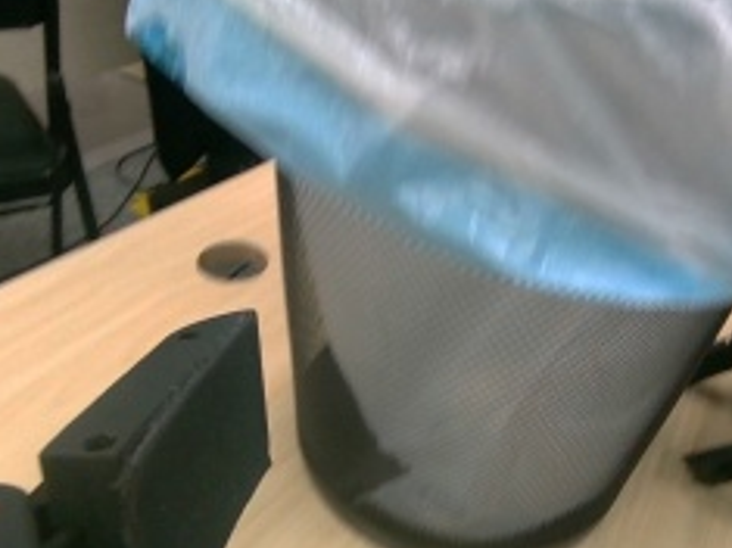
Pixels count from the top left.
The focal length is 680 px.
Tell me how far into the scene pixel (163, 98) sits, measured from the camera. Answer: Roughly 1491 mm.
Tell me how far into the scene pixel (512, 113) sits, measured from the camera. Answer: Roughly 148 mm.
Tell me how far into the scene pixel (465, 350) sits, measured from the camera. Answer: Roughly 252 mm.
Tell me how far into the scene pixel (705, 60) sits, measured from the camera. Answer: Roughly 141 mm.
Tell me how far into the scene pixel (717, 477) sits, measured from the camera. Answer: Roughly 355 mm.
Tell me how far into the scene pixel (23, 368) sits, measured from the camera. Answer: Roughly 408 mm.
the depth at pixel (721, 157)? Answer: Maybe 153 mm.
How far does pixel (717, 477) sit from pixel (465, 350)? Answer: My estimate is 210 mm.
